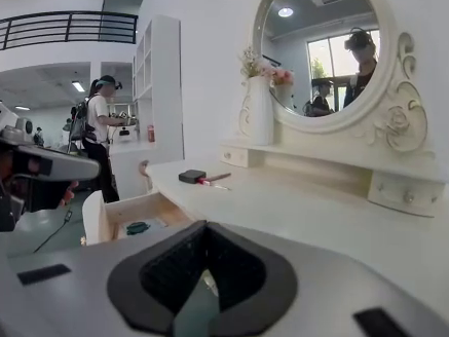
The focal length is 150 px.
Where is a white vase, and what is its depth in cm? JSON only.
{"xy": [260, 108], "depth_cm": 51.2}
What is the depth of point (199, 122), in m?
1.067
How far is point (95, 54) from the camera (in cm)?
246.5
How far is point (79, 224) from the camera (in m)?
1.243
